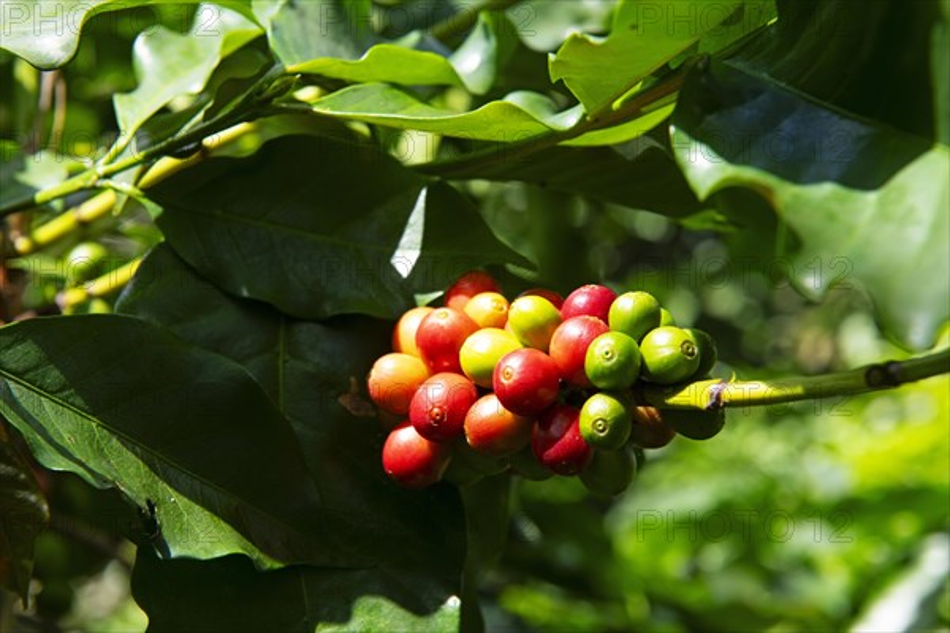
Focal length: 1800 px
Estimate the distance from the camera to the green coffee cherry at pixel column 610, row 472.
38.9 cm

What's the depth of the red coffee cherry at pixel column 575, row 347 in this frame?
37.9 cm

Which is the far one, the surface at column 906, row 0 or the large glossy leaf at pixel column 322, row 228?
the large glossy leaf at pixel column 322, row 228

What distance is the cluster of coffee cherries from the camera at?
37.7 cm

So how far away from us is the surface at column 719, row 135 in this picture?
36.8 cm

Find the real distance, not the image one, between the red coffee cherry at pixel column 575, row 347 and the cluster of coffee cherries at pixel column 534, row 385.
1.2 cm

